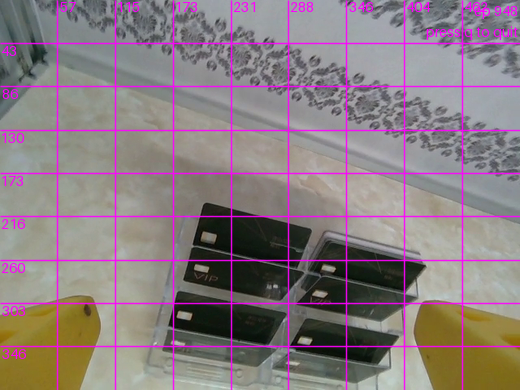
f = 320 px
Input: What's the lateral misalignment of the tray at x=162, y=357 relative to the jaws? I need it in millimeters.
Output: For the tray at x=162, y=357: 80mm left.
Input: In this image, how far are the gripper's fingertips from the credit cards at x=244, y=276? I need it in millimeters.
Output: My estimate: 159mm.
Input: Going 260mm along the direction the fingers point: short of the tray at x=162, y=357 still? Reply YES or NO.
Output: NO
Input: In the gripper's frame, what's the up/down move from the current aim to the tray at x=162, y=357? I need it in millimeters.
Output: 170mm down.
